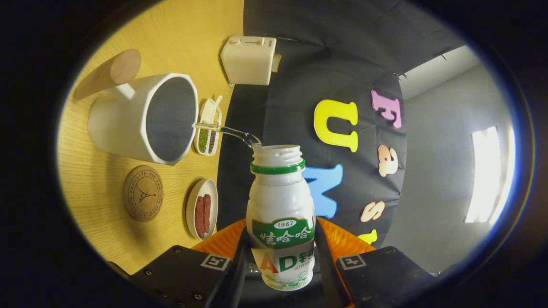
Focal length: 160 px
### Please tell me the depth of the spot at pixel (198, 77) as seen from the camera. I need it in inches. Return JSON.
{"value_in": 12.9}

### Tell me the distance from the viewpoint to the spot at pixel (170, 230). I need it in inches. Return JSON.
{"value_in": 8.7}

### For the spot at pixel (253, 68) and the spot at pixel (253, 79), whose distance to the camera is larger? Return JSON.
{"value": "spot at pixel (253, 79)"}

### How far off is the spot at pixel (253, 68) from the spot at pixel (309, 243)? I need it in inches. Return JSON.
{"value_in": 25.4}

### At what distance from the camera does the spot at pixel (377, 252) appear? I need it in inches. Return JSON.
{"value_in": 2.3}

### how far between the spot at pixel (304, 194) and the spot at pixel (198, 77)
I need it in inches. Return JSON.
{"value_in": 16.0}

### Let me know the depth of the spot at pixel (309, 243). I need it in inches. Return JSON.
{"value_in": 3.9}

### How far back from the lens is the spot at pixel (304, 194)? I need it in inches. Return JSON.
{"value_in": 4.1}

